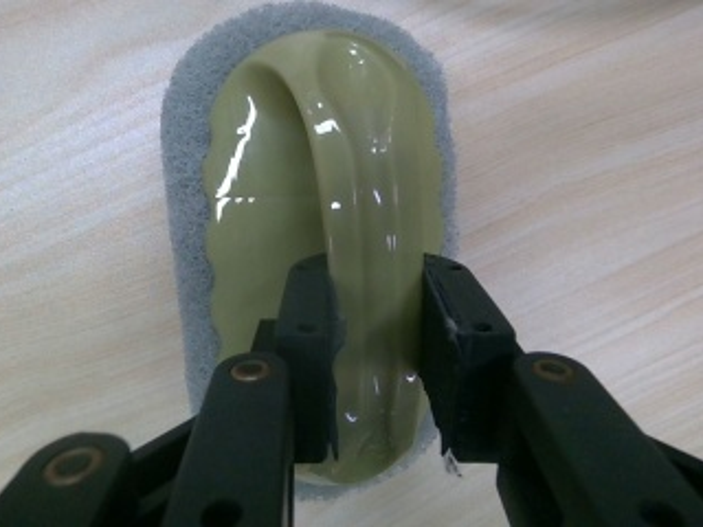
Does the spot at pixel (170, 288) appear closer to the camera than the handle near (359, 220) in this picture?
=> nope
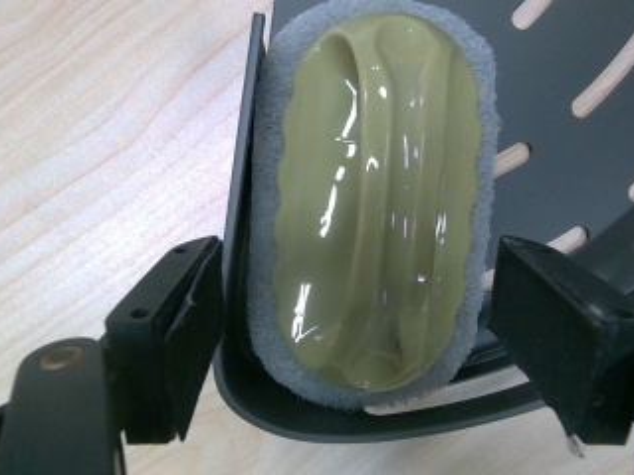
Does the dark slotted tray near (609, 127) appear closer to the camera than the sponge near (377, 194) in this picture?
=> nope
